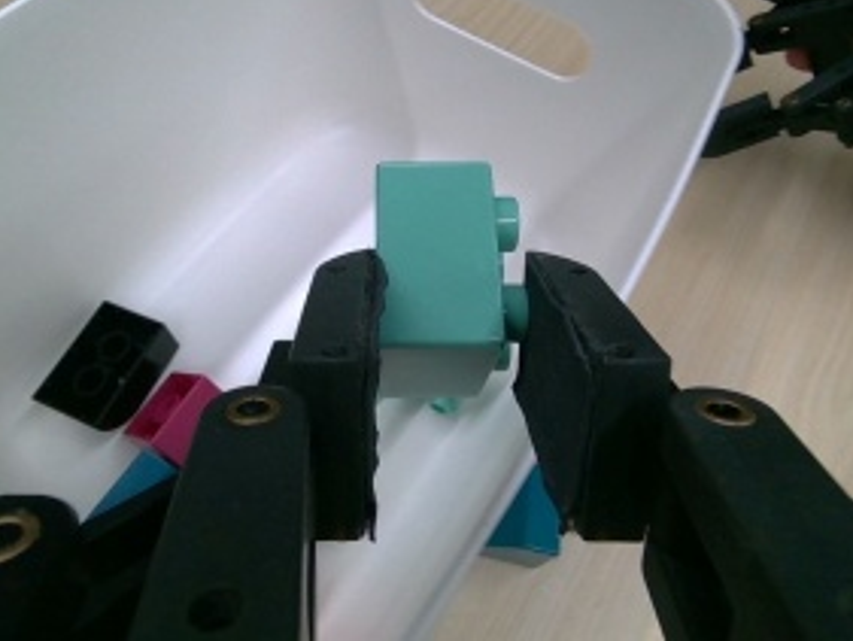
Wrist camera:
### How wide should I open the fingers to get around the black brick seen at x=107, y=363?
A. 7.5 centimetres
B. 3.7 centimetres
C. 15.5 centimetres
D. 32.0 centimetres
B. 3.7 centimetres

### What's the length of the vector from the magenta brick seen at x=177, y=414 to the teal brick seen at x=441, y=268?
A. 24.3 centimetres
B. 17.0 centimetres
B. 17.0 centimetres

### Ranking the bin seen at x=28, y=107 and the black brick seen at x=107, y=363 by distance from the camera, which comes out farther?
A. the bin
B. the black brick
B. the black brick

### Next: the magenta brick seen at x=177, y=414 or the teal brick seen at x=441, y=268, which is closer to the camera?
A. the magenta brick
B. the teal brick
B. the teal brick

